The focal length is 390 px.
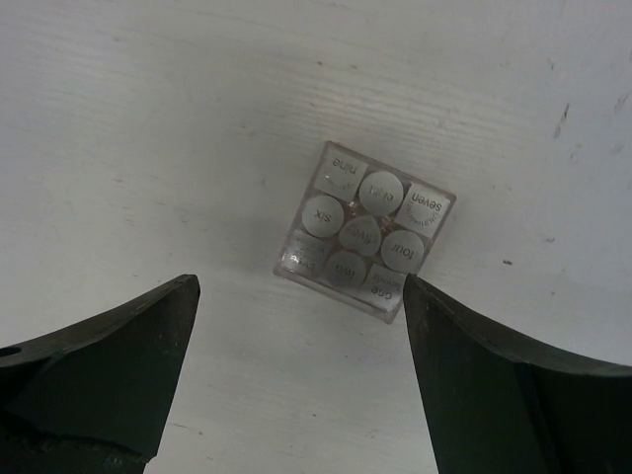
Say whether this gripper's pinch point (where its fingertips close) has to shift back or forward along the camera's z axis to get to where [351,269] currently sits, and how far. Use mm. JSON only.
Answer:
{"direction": "forward", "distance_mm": 38}

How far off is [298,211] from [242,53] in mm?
78

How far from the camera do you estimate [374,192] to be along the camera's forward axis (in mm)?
177

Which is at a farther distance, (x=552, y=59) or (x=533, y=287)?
(x=533, y=287)

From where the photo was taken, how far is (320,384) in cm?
21.8

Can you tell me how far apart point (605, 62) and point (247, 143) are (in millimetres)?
163

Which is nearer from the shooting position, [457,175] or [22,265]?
[457,175]

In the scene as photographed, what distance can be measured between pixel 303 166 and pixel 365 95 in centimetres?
4.4

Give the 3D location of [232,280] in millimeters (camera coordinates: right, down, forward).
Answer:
(-45, 21, 208)

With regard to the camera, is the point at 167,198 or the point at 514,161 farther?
the point at 167,198

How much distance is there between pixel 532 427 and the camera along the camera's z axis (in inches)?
2.46

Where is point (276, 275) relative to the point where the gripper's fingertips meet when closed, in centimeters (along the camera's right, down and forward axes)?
(-1.5, 0.0, 5.5)

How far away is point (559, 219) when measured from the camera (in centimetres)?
18.2

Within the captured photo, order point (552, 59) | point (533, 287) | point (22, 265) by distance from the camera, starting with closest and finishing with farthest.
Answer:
1. point (552, 59)
2. point (533, 287)
3. point (22, 265)

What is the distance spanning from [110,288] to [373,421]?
168mm

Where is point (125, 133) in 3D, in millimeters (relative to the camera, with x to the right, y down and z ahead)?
(-97, -55, 195)

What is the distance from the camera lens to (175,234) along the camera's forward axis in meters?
0.205

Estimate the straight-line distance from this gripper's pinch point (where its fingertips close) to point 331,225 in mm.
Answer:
44

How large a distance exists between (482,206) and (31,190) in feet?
0.777

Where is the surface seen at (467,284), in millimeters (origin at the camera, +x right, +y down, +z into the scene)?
(76, 21, 195)

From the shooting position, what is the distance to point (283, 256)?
0.632 feet

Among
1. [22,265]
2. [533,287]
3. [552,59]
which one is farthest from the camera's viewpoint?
[22,265]

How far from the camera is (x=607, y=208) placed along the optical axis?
0.587 ft

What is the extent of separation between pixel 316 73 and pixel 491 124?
0.084 metres

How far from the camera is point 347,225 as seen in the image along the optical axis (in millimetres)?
183

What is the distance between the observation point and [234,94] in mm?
185

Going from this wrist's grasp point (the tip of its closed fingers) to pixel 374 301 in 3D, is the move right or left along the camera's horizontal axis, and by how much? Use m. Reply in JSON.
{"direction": "right", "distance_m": 0.035}
